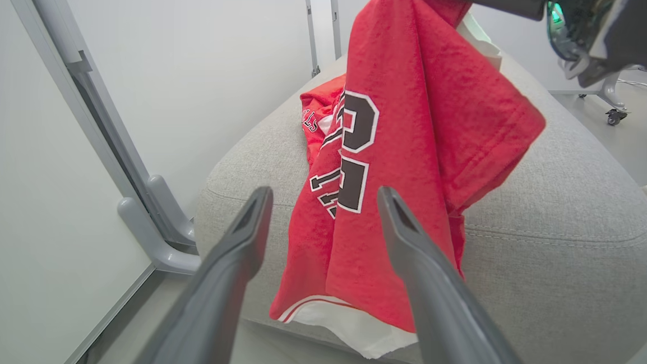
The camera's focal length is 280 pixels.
### Quick one: depth of point x=265, y=304?
38.5 cm.

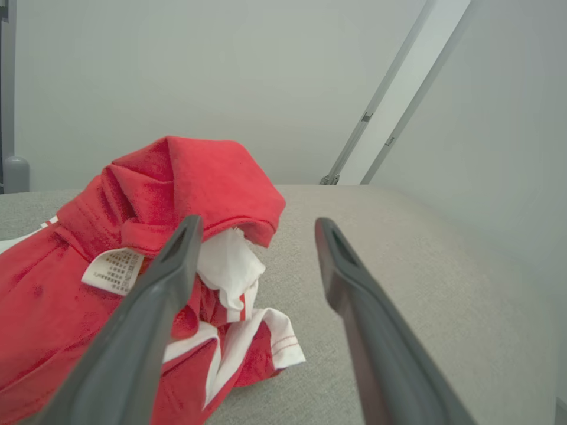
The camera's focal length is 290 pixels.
### Quick one: depth of the clothing located at x=33, y=306?
12.4 cm.

